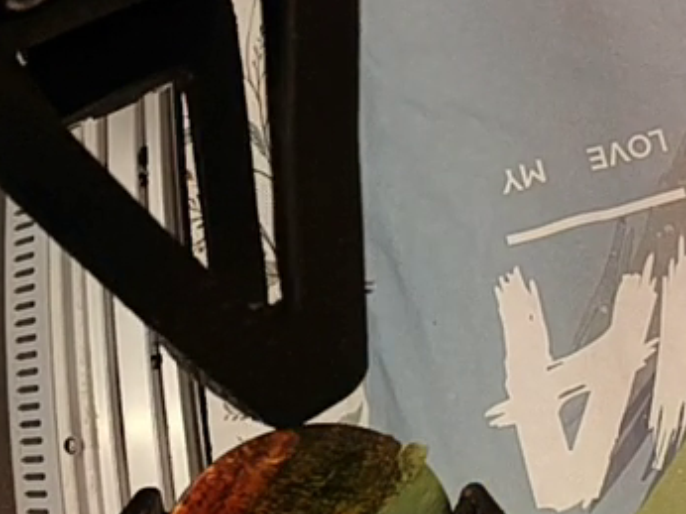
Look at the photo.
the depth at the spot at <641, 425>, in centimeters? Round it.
30
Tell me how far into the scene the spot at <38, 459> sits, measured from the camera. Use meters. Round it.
0.38
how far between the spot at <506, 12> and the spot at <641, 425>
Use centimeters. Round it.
23
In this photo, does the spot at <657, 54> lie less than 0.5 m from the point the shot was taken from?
Yep
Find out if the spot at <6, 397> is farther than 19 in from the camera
Nope
